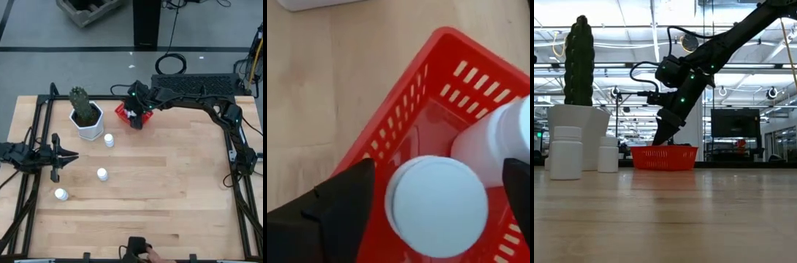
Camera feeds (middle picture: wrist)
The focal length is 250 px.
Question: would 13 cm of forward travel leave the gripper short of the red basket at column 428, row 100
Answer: No

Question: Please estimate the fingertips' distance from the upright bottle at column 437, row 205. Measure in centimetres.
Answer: 2.1 cm

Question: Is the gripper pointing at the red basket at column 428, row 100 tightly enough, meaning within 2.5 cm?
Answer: Yes

